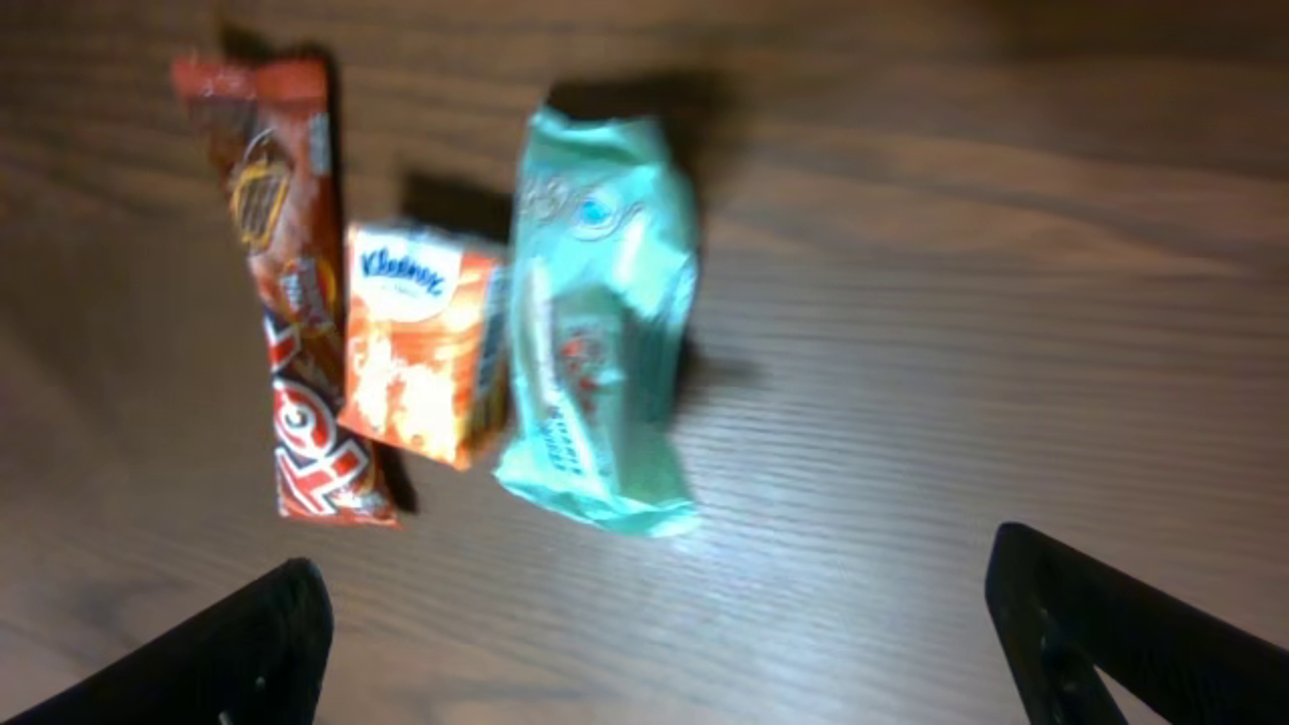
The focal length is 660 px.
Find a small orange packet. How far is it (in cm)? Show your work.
Location: (427, 274)
Opposite edges: (420, 452), (430, 229)
Size in the image = √((430 − 420)² + (452 − 229)²) = 223 px
Real size ≈ 7.2 cm
Distance from the camera = focal length × real size / size in the image = 660 × 7.2 / 223 = 21.3 cm
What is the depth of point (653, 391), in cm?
20.3
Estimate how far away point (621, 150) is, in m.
0.163
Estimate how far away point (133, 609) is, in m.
0.342
